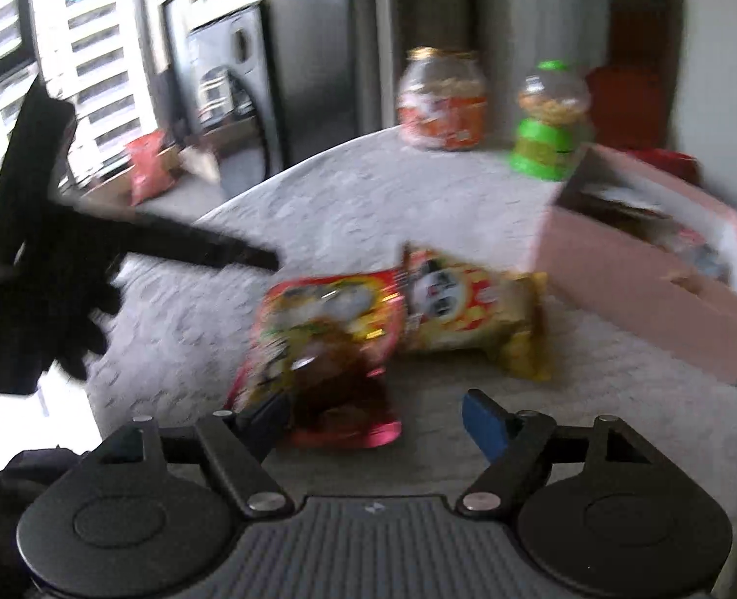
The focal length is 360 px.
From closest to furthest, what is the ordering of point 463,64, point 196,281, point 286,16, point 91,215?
point 91,215 < point 196,281 < point 463,64 < point 286,16

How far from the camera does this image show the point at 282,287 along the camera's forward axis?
0.812 ft

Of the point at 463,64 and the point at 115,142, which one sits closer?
the point at 463,64

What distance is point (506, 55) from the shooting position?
646 millimetres

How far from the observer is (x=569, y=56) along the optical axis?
569mm

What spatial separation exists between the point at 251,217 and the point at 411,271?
0.203m

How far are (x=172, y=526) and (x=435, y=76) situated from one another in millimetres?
503

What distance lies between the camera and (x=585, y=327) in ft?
0.725

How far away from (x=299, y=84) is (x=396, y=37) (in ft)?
1.141

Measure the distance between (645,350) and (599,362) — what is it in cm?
4.4

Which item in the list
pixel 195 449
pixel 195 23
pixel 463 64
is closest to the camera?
pixel 195 449

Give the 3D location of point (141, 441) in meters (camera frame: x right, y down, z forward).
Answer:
(-0.055, 0.034, 0.070)

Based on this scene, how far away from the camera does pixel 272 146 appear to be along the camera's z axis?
39.72 inches

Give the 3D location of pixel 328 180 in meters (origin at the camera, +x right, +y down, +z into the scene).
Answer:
(-0.046, -0.136, 0.400)

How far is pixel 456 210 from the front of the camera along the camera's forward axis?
0.336 m

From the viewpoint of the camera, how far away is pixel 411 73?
430mm

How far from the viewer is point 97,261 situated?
0.140 m

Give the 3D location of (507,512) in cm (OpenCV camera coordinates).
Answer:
(2.5, 3.8, 5.3)

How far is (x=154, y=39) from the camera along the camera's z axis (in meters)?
1.402

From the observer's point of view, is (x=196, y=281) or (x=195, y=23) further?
(x=195, y=23)

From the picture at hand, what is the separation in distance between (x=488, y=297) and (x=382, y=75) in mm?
647

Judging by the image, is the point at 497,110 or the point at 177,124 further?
the point at 177,124

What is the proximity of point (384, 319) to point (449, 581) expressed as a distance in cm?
17.8
